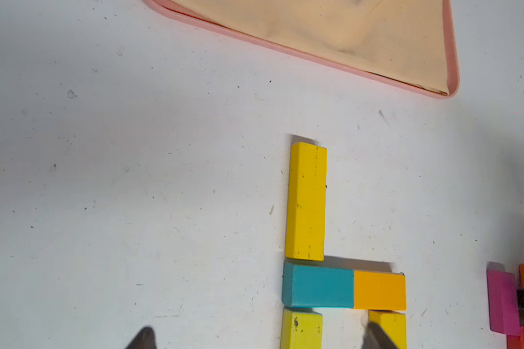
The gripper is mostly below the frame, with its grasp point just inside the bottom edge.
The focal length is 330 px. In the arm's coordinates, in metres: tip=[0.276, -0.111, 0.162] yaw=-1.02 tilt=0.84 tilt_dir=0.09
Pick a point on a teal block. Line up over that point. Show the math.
Teal block: pixel (312, 285)
Where the gripper would land: (157, 285)
Offset right in the picture ≈ 0.116 m
Offset up in the picture ≈ -0.004 m
Picture right, in the arm's axes = (cos(yaw), sin(yaw)) = (cos(-1.02), sin(-1.02)) = (0.523, -0.852)
Picture up, in the arm's axes = (-sin(yaw), cos(yaw)) = (0.852, 0.523)
Move = offset right × picture right + offset up × picture up = 0.116 × (0.523, -0.852) + (-0.004) × (0.852, 0.523) = (0.057, -0.101) m
New position = tip + move = (0.276, -0.111) + (0.057, -0.101) = (0.333, -0.212) m
Distance to move = √(0.057² + (-0.101)²) = 0.116 m
Lined up already (within 0.02 m)? 0.116 ≥ 0.02, so no
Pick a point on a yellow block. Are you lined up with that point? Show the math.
Yellow block: pixel (309, 156)
Where the gripper would land: (157, 285)
Offset right in the picture ≈ 0.116 m
Offset up in the picture ≈ 0.093 m
Picture right, in the arm's axes = (cos(yaw), sin(yaw)) = (cos(-1.02), sin(-1.02)) = (0.523, -0.852)
Picture up, in the arm's axes = (-sin(yaw), cos(yaw)) = (0.852, 0.523)
Move = offset right × picture right + offset up × picture up = 0.116 × (0.523, -0.852) + 0.093 × (0.852, 0.523) = (0.140, -0.050) m
New position = tip + move = (0.276, -0.111) + (0.140, -0.050) = (0.416, -0.161) m
Distance to move = √(0.140² + (-0.050)²) = 0.149 m
Lined up (within 0.02 m)? 0.149 ≥ 0.02, so no
